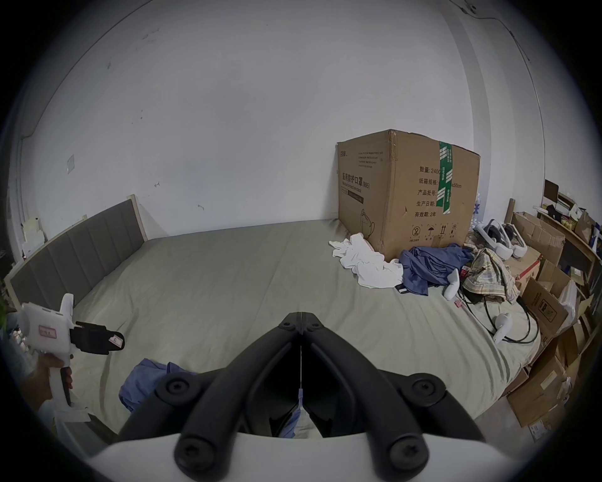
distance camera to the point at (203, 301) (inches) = 20.2
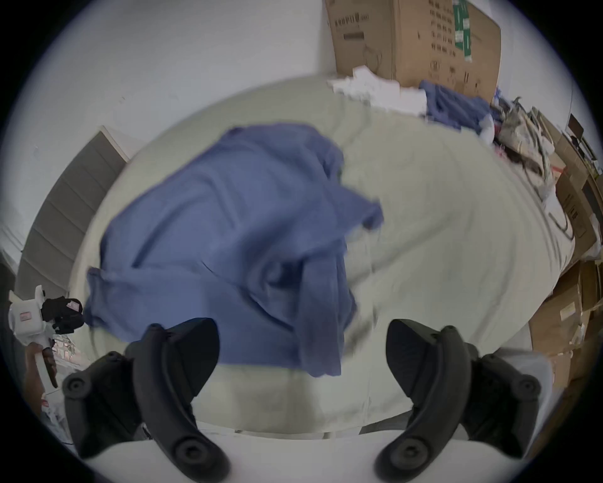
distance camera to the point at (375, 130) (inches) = 11.0
